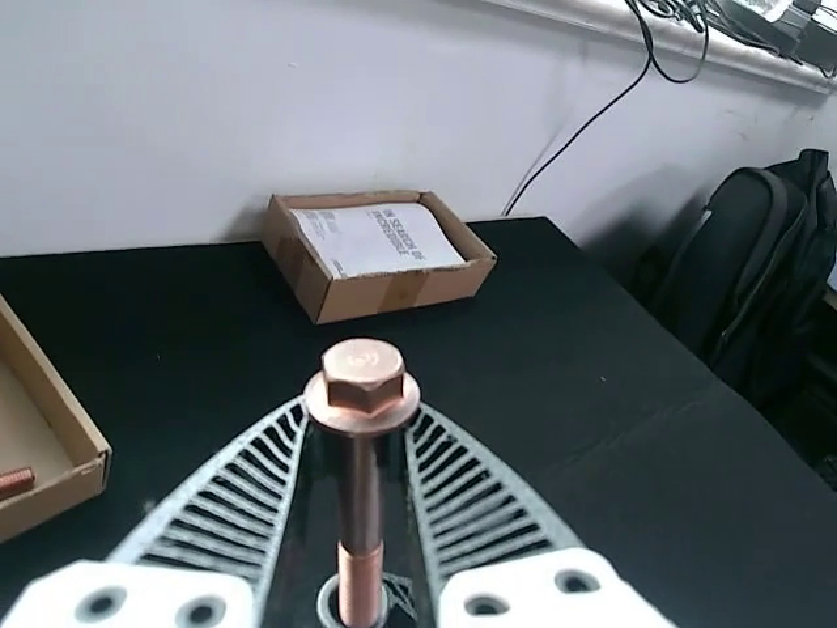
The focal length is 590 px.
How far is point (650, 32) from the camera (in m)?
0.64
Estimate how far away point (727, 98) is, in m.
0.88
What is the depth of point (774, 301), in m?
0.93
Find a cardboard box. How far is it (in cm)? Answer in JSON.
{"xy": [330, 297], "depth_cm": 45.6}
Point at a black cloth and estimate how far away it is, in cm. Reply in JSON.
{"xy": [178, 343], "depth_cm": 41.5}
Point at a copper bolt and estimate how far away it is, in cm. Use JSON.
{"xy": [361, 398], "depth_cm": 11.2}
